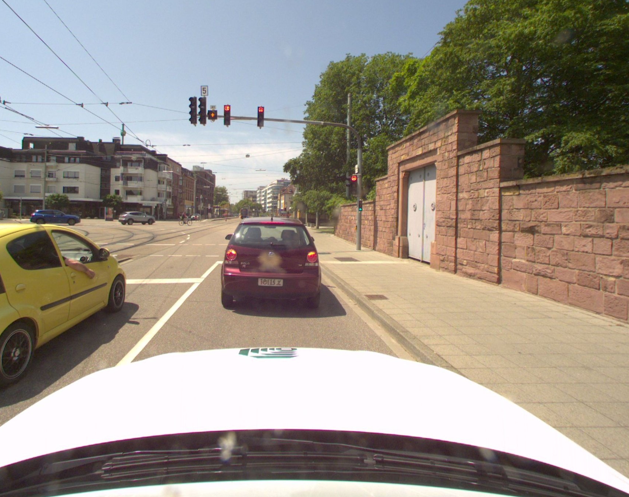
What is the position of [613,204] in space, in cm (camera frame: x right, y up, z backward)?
(390, 61, -534)

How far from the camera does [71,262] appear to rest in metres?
3.96

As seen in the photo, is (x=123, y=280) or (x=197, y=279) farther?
(x=197, y=279)

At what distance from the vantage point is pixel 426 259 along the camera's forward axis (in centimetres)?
1125

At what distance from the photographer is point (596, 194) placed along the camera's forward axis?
218 inches

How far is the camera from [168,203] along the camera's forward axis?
74442mm

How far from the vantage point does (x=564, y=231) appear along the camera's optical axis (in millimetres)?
6099

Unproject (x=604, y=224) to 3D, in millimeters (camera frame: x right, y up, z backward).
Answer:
(3841, 354, -5441)

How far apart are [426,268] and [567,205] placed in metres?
4.44

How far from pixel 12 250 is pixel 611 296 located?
7.24m

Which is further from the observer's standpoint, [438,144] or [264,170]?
[264,170]

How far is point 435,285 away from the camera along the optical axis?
7.48m

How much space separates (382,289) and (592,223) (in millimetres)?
3161

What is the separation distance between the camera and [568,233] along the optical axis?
238 inches

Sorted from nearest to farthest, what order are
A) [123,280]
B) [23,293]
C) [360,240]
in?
[23,293] < [123,280] < [360,240]

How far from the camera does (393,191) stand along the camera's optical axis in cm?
1303

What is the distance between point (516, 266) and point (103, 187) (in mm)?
74993

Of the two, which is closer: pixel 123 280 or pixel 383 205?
pixel 123 280

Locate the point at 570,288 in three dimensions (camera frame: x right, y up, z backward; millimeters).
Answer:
(3767, -560, -6080)

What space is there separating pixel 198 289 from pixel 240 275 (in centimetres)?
190

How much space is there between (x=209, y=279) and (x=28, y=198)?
225ft

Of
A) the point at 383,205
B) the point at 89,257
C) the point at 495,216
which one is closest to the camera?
the point at 89,257

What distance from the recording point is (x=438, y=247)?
9.86m
